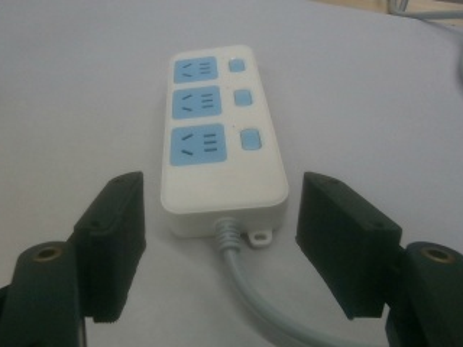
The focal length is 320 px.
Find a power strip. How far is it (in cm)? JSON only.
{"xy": [223, 178], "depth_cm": 17.7}
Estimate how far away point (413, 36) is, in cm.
29.8
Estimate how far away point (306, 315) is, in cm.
15.4
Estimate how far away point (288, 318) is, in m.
0.143
